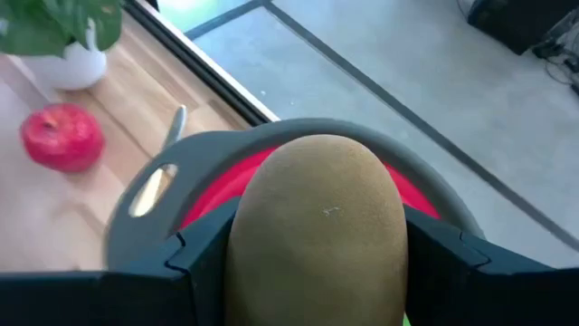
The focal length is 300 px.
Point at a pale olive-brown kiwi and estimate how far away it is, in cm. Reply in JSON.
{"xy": [317, 263], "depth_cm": 7.0}
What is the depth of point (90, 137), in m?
0.34
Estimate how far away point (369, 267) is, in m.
0.07
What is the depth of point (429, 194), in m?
0.20
